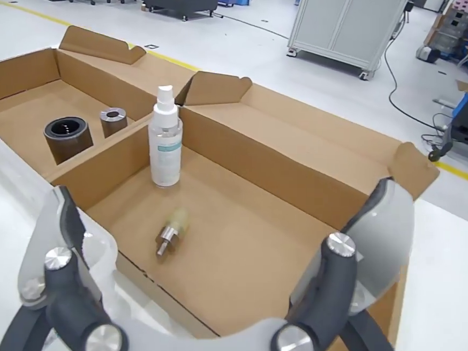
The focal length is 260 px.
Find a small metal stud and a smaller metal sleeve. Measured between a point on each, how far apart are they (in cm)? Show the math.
Small metal stud: pixel (170, 234), depth ≈ 27.8 cm
Smaller metal sleeve: pixel (113, 121), depth ≈ 36.4 cm
Difference across the image ≈ 16.6 cm
Depth difference = 36.4 - 27.8 = 8.6 cm
Total distance = sqrt(difference across the image^2 + depth difference^2) = sqrt(16.6^2 + 8.6^2) = 18.7 cm
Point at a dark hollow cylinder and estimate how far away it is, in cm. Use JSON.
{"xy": [68, 138], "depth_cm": 30.6}
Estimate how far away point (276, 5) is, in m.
5.242
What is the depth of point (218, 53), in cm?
265.8
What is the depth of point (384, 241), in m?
0.080
